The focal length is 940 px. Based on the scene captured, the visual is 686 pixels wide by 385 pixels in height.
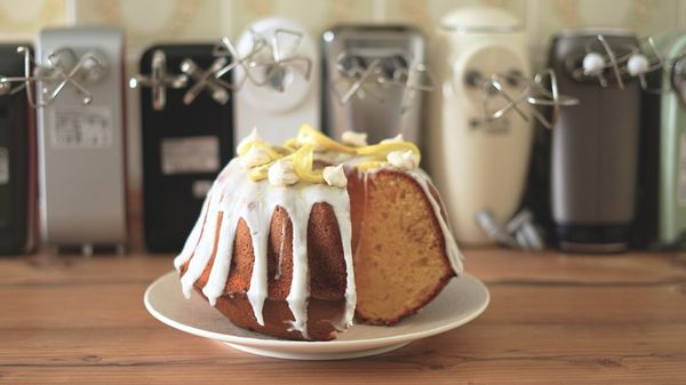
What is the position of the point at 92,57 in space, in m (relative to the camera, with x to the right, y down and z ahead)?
(-0.27, -0.14, 1.01)

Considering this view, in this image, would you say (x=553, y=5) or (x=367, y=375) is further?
(x=553, y=5)

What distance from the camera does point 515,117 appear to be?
1.27 m

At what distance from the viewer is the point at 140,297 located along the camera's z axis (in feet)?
3.33

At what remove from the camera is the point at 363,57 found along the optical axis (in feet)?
4.01

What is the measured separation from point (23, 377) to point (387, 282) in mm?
318

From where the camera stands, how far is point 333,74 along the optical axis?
1233 mm

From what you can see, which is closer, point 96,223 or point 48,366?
point 48,366

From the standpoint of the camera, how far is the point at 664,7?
1.45 m

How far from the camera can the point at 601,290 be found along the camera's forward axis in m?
1.06

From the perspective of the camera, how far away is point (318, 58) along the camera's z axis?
123 centimetres

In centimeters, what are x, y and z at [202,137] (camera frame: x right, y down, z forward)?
(-18, -7, 121)

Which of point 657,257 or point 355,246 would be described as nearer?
point 355,246

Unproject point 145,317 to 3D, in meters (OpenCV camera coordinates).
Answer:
(-0.20, 0.12, 0.94)

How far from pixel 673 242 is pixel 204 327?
0.72 meters

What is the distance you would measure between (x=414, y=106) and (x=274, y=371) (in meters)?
0.56

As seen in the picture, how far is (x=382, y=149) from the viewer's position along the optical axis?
2.85 ft

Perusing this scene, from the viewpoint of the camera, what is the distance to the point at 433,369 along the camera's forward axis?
79cm

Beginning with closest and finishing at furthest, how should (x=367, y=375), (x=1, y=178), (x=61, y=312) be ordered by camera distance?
(x=367, y=375)
(x=61, y=312)
(x=1, y=178)

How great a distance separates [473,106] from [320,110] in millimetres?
207

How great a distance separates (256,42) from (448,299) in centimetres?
36

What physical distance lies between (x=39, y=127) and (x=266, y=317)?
21.4 inches

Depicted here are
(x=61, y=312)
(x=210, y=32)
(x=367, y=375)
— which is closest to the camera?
(x=367, y=375)
